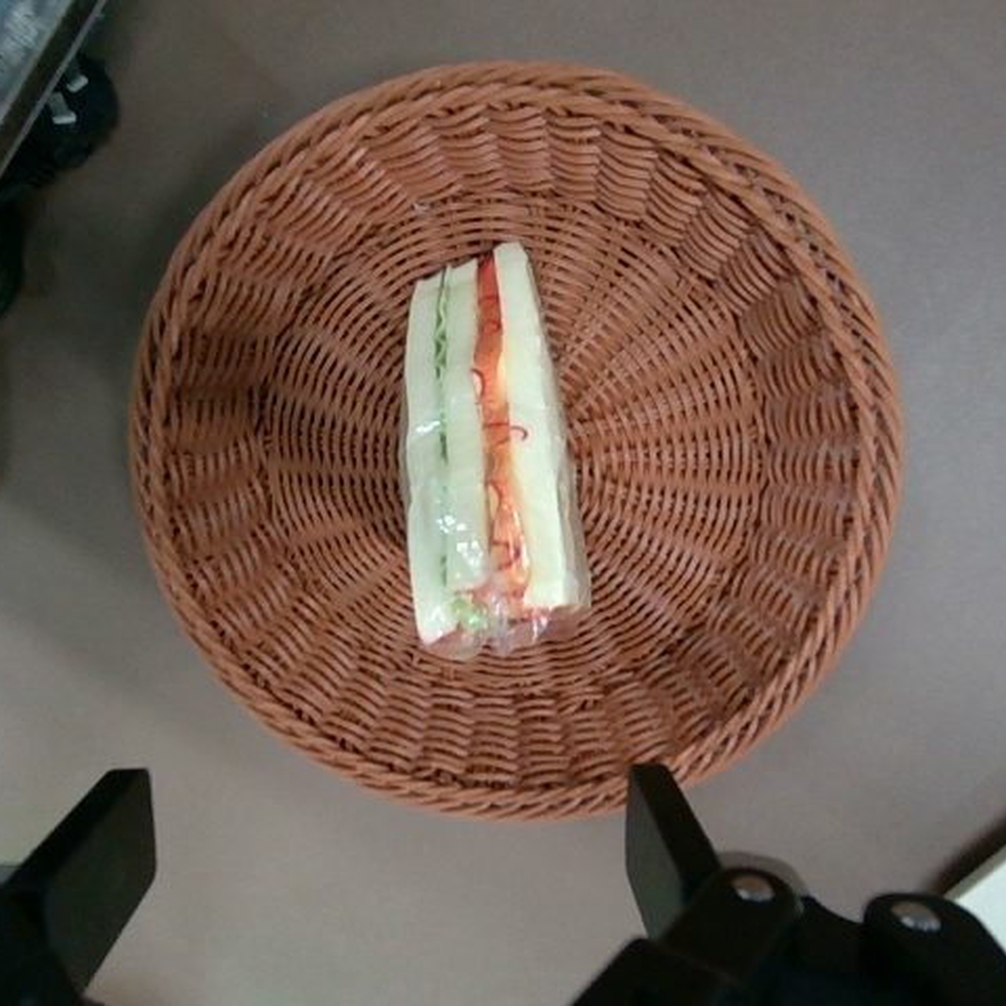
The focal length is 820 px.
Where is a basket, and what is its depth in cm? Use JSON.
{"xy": [745, 357], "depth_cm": 32.3}
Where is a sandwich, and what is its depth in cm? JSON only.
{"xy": [491, 462], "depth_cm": 25.9}
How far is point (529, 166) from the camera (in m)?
0.30
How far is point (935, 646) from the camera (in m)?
0.36
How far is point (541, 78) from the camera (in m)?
0.27
